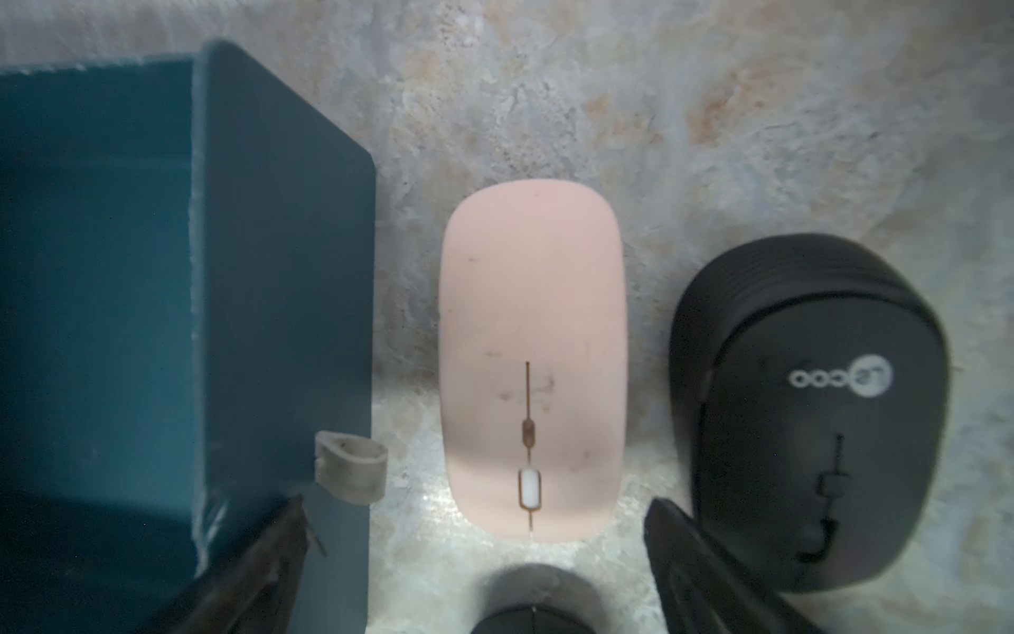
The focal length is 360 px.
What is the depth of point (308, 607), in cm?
10.3
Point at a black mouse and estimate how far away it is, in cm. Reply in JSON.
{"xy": [811, 410], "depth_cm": 8.7}
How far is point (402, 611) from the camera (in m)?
0.147
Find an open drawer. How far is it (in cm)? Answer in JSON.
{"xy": [286, 276], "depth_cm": 8.7}
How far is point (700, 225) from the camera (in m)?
0.115
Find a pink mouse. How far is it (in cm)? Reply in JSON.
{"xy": [532, 357], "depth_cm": 10.4}
